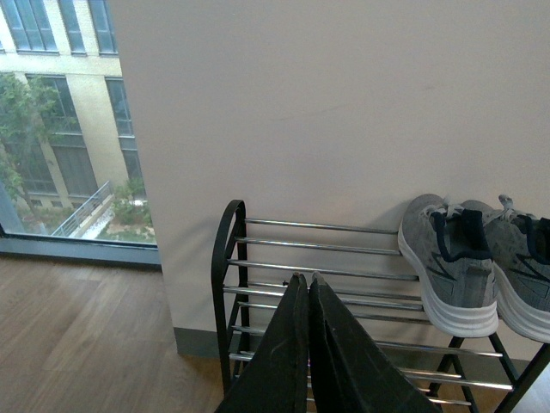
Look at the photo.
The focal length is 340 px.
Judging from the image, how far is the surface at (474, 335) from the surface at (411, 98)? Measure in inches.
12.8 in
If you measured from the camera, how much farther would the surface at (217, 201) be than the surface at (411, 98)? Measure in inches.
4.8 in
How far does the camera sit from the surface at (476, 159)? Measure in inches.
21.0 in
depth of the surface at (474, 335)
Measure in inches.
15.0 in
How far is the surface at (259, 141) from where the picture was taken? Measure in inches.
21.8 in
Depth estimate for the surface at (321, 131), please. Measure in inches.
21.0 in
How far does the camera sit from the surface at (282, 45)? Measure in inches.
18.8 in
